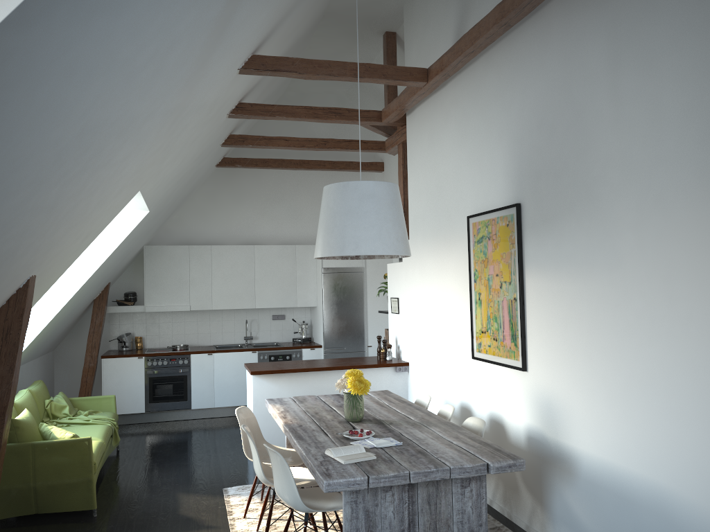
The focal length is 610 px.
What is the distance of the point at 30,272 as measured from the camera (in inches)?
157

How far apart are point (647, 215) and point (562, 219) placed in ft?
2.43

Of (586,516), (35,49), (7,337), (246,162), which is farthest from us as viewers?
(246,162)

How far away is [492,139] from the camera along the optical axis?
4.73 m

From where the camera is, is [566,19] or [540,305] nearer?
[566,19]

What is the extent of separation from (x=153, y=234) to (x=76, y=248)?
3847mm

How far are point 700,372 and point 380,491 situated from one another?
171cm

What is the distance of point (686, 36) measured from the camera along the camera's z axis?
2.90 metres

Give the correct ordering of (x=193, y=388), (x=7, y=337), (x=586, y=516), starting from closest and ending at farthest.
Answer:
(x=586, y=516) → (x=7, y=337) → (x=193, y=388)

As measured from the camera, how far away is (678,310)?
2.97 meters

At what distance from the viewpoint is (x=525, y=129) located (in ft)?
14.0

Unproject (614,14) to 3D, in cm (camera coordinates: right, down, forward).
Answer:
(143, -138, 338)

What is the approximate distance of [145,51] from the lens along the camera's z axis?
9.05ft

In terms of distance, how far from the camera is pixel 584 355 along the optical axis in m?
3.67

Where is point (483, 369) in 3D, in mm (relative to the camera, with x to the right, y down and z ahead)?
(1031, 831, 4927)

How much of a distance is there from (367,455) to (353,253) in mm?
1307

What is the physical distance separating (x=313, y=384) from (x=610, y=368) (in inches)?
138

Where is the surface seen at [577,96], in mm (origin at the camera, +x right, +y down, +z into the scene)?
(1341, -1020, 3700)

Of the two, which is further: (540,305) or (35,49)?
(540,305)

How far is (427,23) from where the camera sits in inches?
235

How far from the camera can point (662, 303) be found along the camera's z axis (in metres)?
3.06

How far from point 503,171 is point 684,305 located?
194 cm
